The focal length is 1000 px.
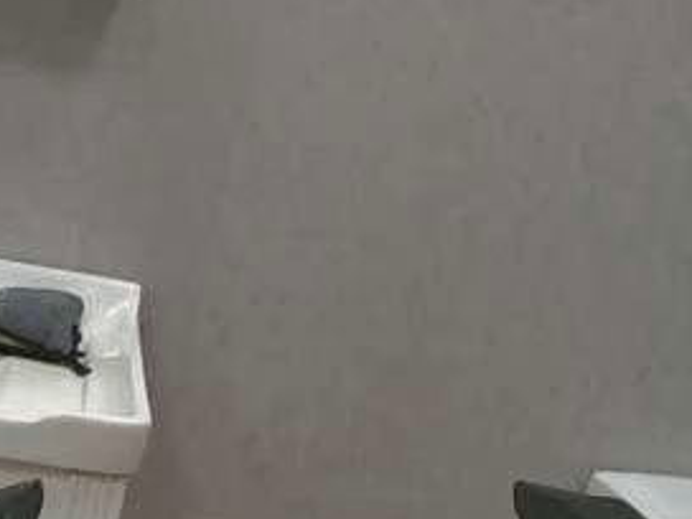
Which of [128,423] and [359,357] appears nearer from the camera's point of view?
[128,423]

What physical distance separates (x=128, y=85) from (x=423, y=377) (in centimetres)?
54.0

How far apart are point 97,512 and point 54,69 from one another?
0.585m

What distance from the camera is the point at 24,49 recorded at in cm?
114.6

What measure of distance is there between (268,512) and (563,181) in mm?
584

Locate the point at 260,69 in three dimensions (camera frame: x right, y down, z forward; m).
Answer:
(-0.108, -0.233, 1.213)

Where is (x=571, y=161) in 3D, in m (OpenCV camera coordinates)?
(0.286, -0.126, 1.317)

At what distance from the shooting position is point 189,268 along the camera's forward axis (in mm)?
1242

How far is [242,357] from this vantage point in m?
1.276

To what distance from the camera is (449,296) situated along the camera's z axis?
131.5 centimetres

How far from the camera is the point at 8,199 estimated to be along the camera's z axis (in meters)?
1.174

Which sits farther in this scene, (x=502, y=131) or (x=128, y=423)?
(x=502, y=131)

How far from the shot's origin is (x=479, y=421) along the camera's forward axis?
1.356 meters

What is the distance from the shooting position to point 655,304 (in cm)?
137.7

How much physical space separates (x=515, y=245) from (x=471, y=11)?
0.305m

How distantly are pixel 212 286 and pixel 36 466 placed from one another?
50.8cm

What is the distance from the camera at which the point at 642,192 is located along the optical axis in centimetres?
134.5

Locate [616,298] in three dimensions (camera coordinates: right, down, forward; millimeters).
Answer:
(356, 53, 1365)

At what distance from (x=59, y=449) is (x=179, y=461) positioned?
1.696 ft

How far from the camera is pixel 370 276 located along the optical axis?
4.230 feet

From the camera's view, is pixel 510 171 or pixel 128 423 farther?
pixel 510 171
